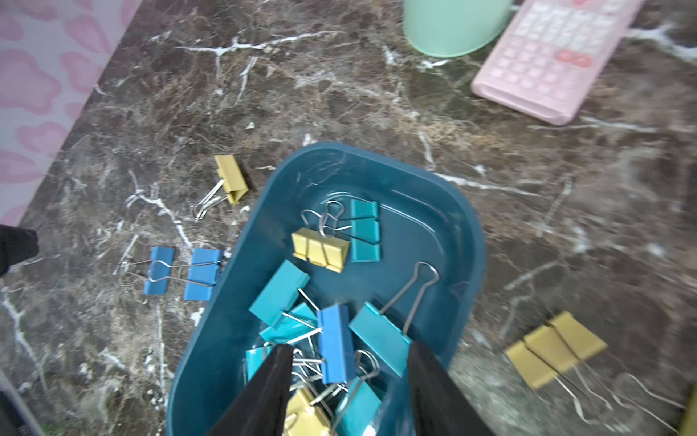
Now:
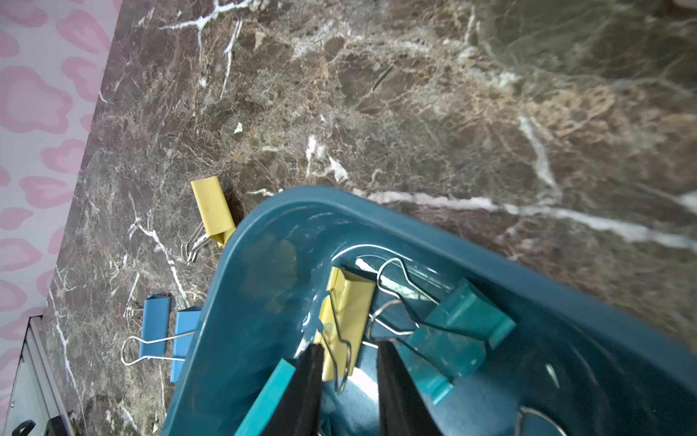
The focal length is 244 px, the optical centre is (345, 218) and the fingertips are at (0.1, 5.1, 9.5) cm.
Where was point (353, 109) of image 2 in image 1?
[335, 121]
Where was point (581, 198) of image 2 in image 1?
[442, 168]
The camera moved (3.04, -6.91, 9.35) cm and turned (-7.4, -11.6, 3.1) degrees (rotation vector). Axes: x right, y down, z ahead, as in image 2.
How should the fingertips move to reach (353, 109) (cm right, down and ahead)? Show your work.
Match in image 1: (335, 121)
Lens distortion: small, but non-square pixels can throw off triangulation
Estimated depth ≈ 16.0 cm
Right of the camera ≈ 0.5 cm
Down from the camera ≈ -6.7 cm
From the fingertips = (right, down, depth) - fingertips = (0.5, -6.7, 16.0) - (0.1, 5.1, 9.5) = (0.4, -11.8, 6.5) cm
Between the fingers? no
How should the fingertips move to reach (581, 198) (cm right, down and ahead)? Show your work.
Match in image 1: (442, 168)
Lens distortion: small
Without the rotation = (442, 168) rotated by (7.4, 11.6, -3.1) degrees = (506, 119)
Parallax in y = 119 - 198 = -79 px
Pixels from centre = 119 - 218 = -99 px
Depth = (focal length × move down - pixels from centre × move ahead) / parallax = (244 × (-6.91) - (-99) × 9.35) / (-79) = (-1686.04 - (-925.65)) / (-79) = -760.39 / (-79) = 9.6 cm
Right of the camera = (x - centre x) × depth / focal length = (581 - 345) × 9.6 / 244 = 9.3 cm
Down from the camera = (y - centre y) × depth / focal length = (198 - 218) × 9.6 / 244 = -0.8 cm
From the fingertips = (right, down, depth) - fingertips = (9.3, -0.8, 9.6) - (0.1, 5.1, 9.5) = (9.2, -5.9, 0.1) cm
Between the fingers? no
